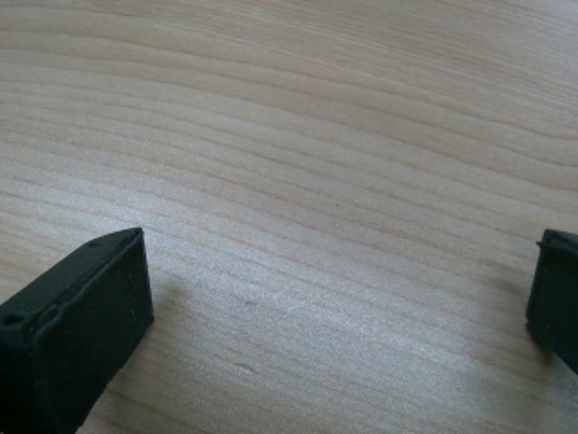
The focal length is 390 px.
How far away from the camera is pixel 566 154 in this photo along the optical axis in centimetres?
11.3

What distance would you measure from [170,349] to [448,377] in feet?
0.215

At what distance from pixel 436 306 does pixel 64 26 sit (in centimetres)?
15.8

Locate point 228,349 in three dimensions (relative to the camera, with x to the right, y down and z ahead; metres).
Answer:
(-0.014, 0.032, 0.094)

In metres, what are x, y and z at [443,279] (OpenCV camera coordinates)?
(0.040, 0.016, 0.099)

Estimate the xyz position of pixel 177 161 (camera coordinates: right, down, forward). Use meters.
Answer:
(-0.033, -0.016, 0.118)

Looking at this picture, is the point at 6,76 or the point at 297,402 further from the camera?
the point at 6,76

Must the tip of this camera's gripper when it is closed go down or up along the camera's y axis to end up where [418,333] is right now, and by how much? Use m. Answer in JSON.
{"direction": "down", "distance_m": 0.022}

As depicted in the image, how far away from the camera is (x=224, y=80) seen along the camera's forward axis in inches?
5.15

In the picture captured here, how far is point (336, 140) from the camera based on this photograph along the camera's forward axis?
0.389ft

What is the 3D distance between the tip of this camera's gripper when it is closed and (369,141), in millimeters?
32

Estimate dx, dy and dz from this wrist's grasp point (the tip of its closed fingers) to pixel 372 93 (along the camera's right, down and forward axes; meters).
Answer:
(0.014, -0.046, 0.014)

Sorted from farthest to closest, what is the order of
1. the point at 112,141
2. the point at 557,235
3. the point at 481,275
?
the point at 112,141, the point at 481,275, the point at 557,235

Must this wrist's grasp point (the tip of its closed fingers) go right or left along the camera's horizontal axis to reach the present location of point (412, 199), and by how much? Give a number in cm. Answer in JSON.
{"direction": "right", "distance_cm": 2.2}

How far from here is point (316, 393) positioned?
0.089 meters

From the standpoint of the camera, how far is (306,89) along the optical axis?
12.8 cm

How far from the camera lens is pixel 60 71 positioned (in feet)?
0.445

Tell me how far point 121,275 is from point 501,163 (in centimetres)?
10.4

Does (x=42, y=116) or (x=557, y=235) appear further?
(x=42, y=116)

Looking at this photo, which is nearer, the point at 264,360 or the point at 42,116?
the point at 264,360

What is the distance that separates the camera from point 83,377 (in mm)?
64

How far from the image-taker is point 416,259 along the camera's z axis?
0.333 ft

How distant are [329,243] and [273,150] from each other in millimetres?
34

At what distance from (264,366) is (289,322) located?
0.038 feet

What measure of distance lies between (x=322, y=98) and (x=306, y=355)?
7.8cm

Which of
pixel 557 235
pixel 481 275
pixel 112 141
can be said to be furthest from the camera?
pixel 112 141

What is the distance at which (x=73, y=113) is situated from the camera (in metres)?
0.127
